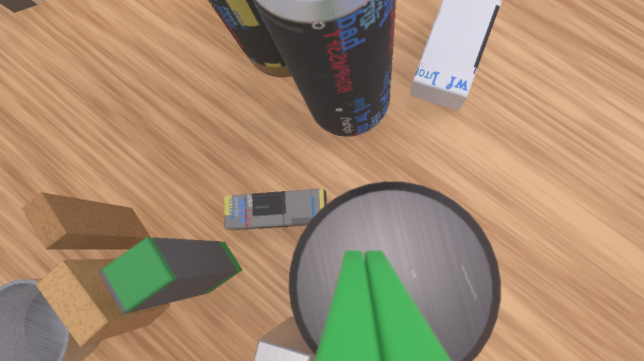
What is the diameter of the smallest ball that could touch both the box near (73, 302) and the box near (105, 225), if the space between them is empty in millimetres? 6 millimeters.
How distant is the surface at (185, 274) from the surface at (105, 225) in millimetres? 80 millimeters.
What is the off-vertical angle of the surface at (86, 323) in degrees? 90 degrees.
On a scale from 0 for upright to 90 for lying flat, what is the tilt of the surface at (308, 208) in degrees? 90 degrees.
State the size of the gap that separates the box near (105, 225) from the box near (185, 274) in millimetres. 35 millimeters.
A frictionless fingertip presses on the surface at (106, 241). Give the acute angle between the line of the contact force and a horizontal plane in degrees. 0 degrees.
